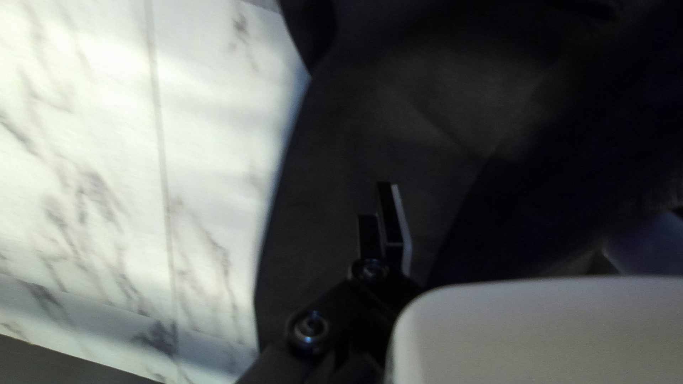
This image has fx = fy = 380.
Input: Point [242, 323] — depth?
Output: 34.3 cm
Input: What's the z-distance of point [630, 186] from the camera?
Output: 15.2 cm
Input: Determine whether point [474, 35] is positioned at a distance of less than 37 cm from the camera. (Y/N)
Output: Y
